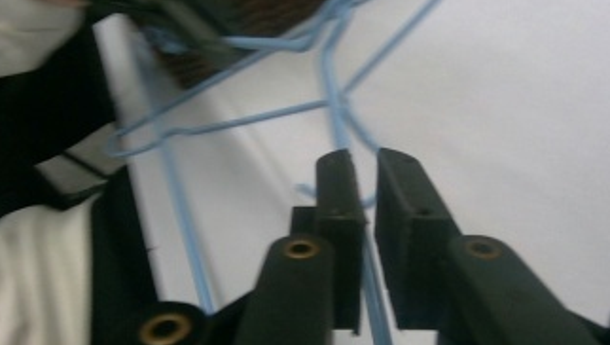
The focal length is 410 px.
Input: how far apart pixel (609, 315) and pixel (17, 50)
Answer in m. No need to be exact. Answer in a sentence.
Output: Taking depth into account, pixel (609, 315) and pixel (17, 50) are 0.38m apart.
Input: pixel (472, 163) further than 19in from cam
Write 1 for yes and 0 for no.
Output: 0
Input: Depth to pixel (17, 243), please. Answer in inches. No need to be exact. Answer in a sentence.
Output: Pixel (17, 243) has a depth from the camera of 15in.
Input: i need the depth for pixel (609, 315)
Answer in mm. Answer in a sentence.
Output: Looking through the camera, pixel (609, 315) is about 170mm away.
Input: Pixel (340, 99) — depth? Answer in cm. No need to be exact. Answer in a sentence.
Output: The camera sees pixel (340, 99) at a depth of 31cm.
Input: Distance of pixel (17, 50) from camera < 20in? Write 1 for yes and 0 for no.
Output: 1
